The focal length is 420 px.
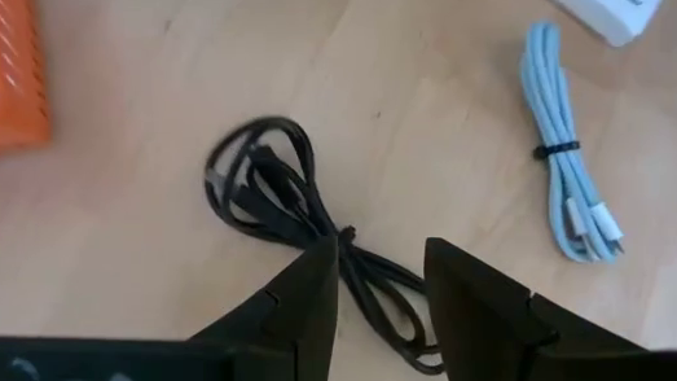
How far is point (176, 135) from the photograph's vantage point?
0.575ft

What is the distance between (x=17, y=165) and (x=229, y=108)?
3.41 inches

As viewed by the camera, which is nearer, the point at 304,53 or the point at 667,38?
the point at 304,53

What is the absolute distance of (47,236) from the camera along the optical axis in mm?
161

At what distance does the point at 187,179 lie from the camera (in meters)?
0.173

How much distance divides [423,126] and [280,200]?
0.246 feet

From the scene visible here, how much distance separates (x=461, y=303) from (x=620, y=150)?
0.180 m

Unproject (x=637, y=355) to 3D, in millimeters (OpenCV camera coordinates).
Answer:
(28, 15, 39)

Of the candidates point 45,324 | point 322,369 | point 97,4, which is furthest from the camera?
point 97,4

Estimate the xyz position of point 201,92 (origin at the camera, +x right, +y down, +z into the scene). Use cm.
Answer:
(-6.0, -4.3, 18.0)

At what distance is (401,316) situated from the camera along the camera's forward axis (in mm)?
179

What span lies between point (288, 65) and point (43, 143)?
10.6 cm

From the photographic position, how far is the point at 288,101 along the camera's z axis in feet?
0.609

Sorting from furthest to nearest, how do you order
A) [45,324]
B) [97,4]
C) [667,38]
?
[667,38]
[97,4]
[45,324]

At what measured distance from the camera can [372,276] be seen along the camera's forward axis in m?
0.174

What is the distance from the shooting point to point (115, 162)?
170 mm

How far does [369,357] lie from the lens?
17.5 centimetres

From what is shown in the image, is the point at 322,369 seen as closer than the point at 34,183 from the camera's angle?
Yes

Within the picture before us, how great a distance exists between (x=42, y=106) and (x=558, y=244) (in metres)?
0.228

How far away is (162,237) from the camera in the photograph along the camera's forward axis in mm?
168

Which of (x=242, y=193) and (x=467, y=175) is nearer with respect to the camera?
(x=242, y=193)

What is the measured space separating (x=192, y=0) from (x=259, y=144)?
0.074 metres

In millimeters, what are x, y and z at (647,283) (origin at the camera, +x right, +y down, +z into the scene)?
(147, 44, 201)
